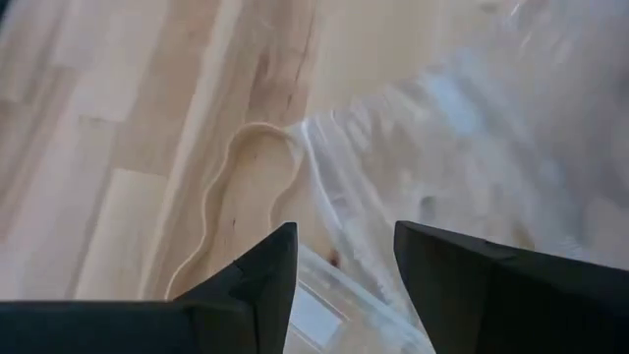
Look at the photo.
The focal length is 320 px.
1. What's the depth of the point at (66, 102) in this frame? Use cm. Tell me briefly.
The point at (66, 102) is at a depth of 24.8 centimetres.
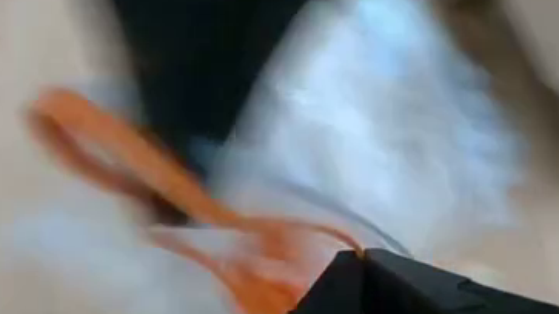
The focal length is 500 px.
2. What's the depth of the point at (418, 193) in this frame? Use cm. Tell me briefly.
The point at (418, 193) is at a depth of 28.0 centimetres.
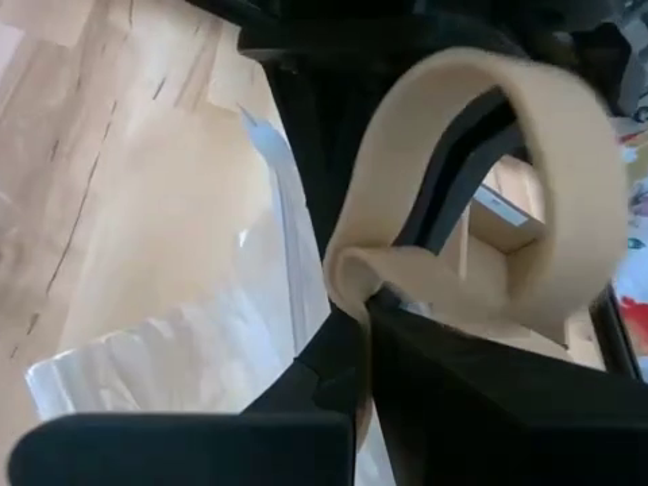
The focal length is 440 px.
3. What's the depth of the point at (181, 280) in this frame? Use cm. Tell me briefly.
The point at (181, 280) is at a depth of 23.7 centimetres.
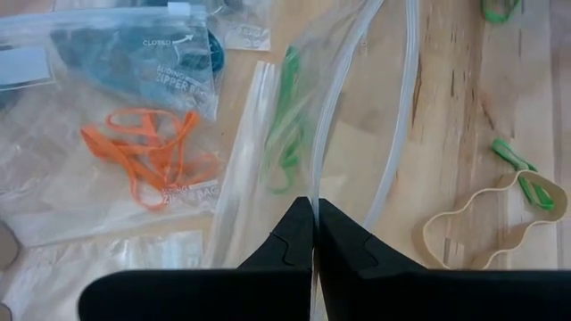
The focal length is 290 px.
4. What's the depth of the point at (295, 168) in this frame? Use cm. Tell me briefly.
The point at (295, 168) is at a depth of 23.6 centimetres.
